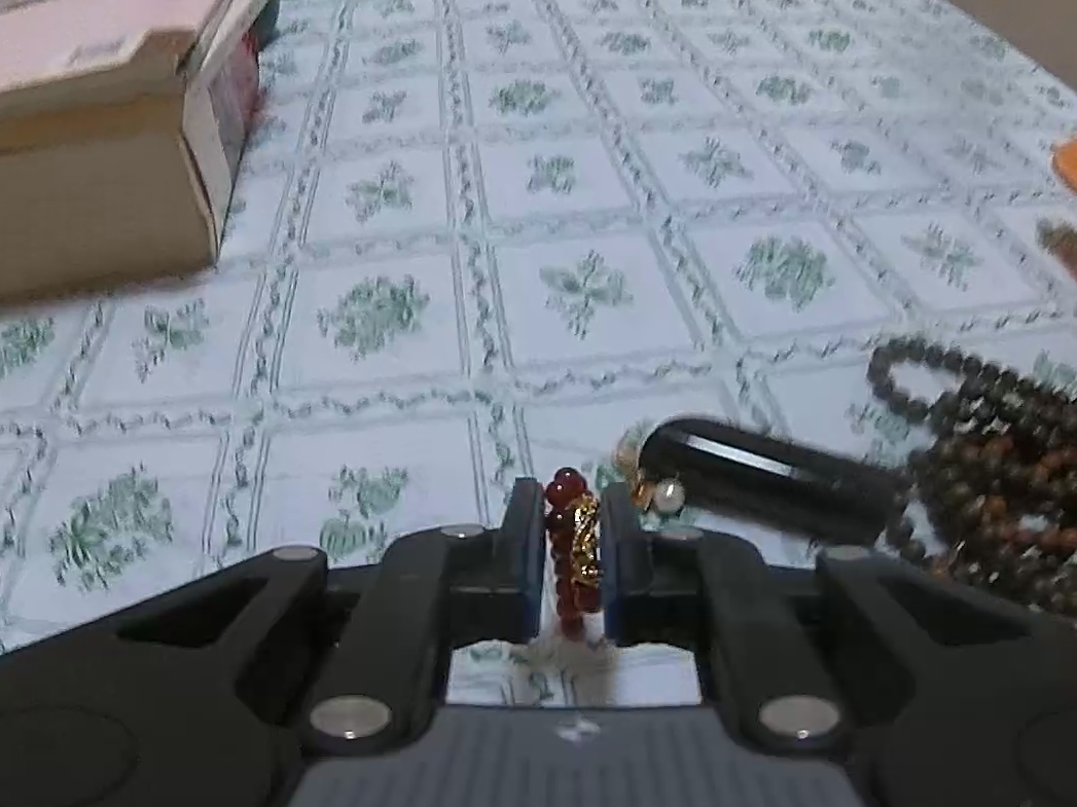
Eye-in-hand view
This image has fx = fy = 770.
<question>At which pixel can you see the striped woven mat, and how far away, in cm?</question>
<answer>not visible</answer>
<question>At which pixel can you see the cardboard box, and how far away, in cm?</question>
<answer>x=74, y=164, 27.5 centimetres</answer>
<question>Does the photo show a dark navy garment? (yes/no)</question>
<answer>no</answer>
